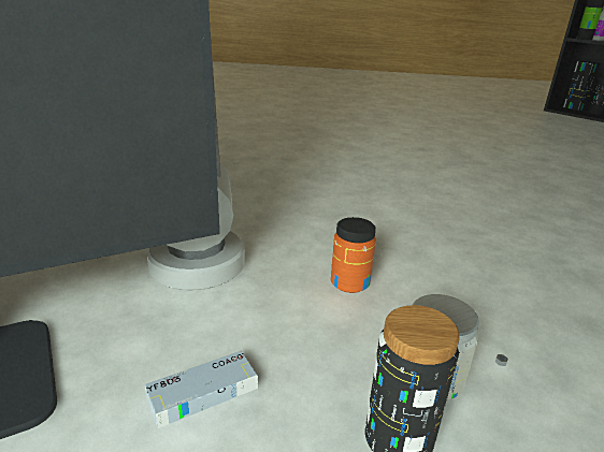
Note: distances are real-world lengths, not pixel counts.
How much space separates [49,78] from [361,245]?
39.8 cm

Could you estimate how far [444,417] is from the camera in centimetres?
46.6

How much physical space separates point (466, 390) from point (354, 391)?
129 mm

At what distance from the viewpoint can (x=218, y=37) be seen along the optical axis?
2603 millimetres

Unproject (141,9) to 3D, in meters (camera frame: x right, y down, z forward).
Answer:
(-0.139, -0.190, 0.412)

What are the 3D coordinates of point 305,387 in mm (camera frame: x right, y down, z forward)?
(5, 178, 499)

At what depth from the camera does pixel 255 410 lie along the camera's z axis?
18.46 inches

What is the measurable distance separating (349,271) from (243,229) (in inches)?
10.32

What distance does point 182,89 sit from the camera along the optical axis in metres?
0.457

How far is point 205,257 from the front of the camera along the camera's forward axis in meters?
0.666

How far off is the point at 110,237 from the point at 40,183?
0.084 m

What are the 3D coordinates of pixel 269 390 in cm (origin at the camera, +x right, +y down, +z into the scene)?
(-3.4, 17.9, 49.3)

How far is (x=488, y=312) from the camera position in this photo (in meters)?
0.629

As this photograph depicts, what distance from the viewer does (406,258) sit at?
0.757 meters

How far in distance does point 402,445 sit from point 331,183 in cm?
71.8

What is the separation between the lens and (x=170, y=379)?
478mm

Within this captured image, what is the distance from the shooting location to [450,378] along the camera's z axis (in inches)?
14.65
